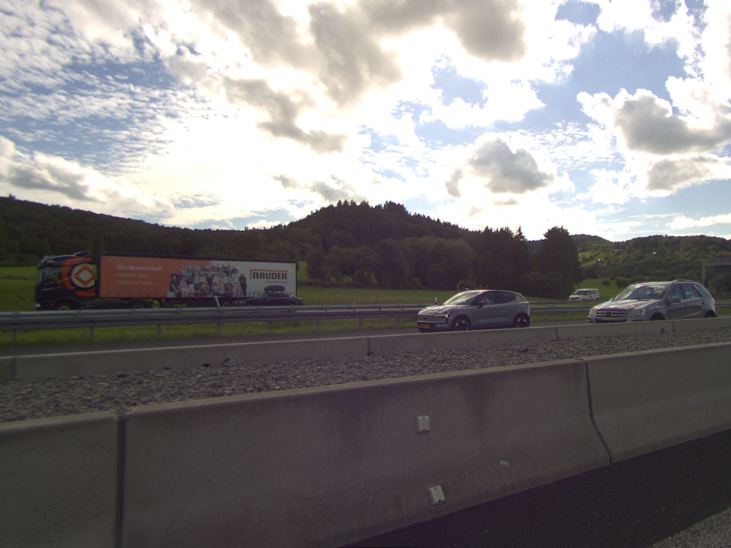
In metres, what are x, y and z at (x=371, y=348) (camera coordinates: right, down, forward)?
(0.07, 0.91, 5.70)

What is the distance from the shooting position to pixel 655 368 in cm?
433

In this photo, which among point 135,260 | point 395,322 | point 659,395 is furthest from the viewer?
point 135,260

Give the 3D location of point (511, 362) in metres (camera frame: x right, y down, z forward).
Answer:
(1.56, 0.91, 4.75)

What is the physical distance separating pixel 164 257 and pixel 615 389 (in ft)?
105

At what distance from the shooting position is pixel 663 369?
14.4 feet

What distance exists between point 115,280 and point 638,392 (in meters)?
31.9

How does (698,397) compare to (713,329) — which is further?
(713,329)

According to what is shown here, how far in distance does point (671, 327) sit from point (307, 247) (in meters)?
72.2

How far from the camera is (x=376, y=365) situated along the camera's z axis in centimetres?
463

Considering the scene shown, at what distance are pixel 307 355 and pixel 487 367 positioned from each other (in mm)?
2049

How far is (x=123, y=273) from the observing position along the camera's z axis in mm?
30239

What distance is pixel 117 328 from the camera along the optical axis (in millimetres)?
17550

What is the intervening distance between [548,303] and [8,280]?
42.7 metres

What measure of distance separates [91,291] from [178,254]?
5662mm

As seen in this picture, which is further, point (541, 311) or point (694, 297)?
point (541, 311)

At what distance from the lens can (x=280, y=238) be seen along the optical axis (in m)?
71.7

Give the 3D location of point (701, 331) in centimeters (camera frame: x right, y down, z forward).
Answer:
(613, 101, 793)

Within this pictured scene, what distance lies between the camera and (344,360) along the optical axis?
5017 millimetres

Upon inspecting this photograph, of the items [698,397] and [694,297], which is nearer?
[698,397]

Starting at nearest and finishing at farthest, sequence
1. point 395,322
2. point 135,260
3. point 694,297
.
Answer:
point 694,297 < point 395,322 < point 135,260

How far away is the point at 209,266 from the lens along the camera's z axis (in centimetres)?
3323

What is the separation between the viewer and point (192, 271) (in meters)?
32.6
